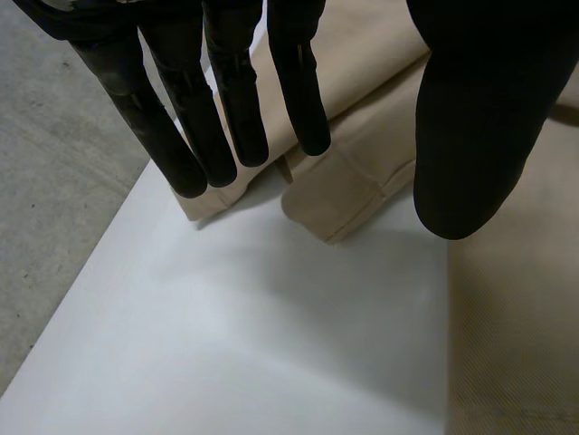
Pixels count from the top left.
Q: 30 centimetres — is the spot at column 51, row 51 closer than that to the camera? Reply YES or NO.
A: NO.
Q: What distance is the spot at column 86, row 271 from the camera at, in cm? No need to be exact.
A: 45 centimetres.
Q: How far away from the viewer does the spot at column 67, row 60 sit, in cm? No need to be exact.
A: 46 centimetres.
